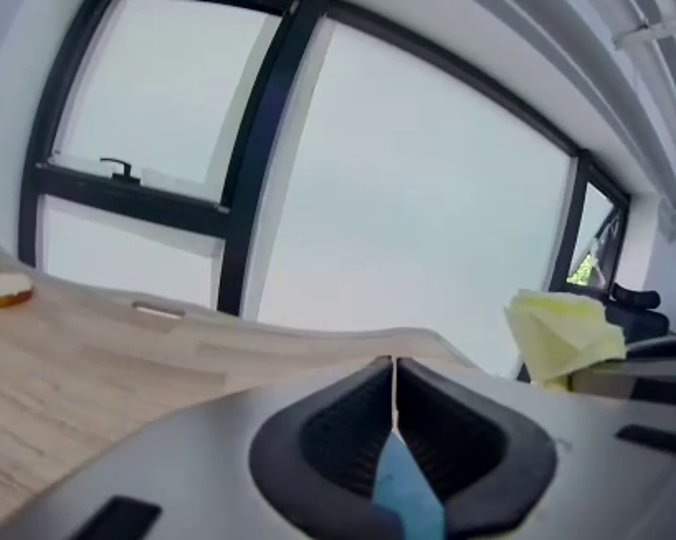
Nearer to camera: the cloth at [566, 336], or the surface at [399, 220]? cloth at [566, 336]
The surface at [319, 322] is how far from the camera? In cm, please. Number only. 101.6
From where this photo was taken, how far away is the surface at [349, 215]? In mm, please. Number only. 919
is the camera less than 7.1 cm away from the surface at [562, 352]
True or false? false
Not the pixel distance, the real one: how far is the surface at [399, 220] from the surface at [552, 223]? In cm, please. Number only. 103.4
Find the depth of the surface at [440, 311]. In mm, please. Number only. 1107
